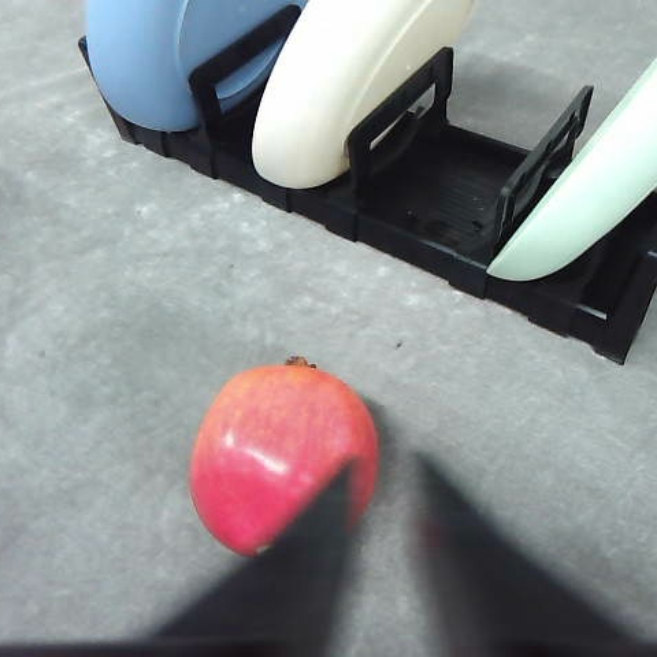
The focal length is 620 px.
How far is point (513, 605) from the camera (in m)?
0.073
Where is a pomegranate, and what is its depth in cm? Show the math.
Position in the image: (284, 427)
Endpoints: (188, 483), (373, 422)
Size in the image = √((373 − 188)² + (483 − 422)²) = 195 px
True size ≈ 7.8 cm
Distance = focal length × true size ÷ size in the image = 620 × 7.8 ÷ 195 = 24.8 cm
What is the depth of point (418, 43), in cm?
32.5
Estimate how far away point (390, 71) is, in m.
0.320
